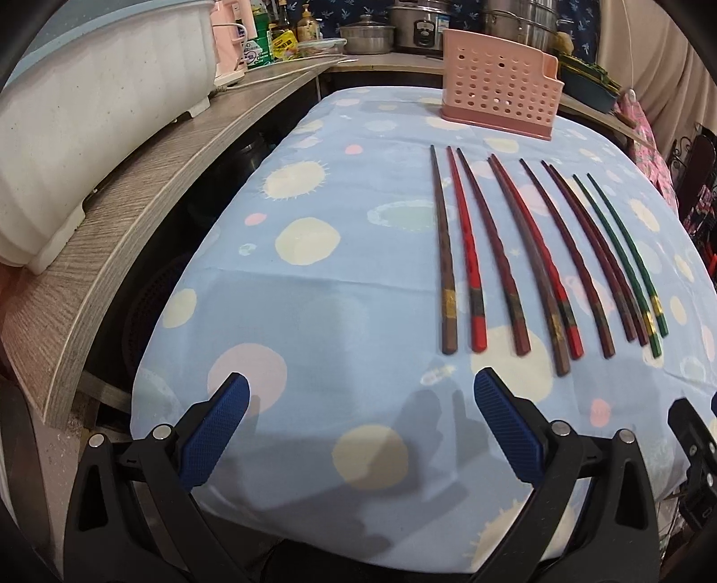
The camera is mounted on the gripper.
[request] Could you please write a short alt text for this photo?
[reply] Chopsticks in several colours are laid out on a blue spotted tablecloth, with a pink basket behind them.
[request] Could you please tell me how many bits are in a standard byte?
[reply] Eight bits
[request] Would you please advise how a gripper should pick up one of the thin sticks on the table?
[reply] Close the jaws gently across the middle of a single stick, taking care not to nudge the ones beside it.
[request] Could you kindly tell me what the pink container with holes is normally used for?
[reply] A container like this is normally used to hold or drain small household items, such as kitchen utensils.
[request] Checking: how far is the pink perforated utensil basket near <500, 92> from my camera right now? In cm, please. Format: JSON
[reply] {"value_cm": 27.5}
